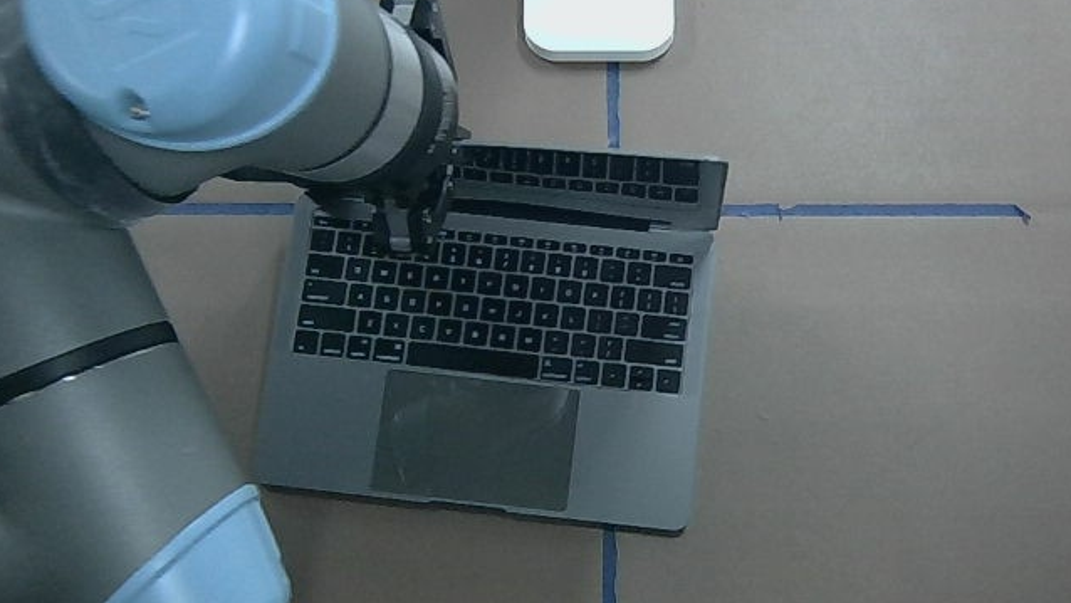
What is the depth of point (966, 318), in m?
0.87
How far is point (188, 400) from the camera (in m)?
0.39
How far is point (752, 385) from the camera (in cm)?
85.0
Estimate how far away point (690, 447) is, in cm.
82.2
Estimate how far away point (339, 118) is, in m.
0.40
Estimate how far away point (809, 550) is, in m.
0.81
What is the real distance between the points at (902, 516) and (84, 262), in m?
0.59
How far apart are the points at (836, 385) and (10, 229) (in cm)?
59.8
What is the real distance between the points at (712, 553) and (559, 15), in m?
0.44
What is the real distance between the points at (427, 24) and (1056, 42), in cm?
59.5
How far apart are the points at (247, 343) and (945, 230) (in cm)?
52.8
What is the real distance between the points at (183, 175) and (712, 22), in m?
0.66
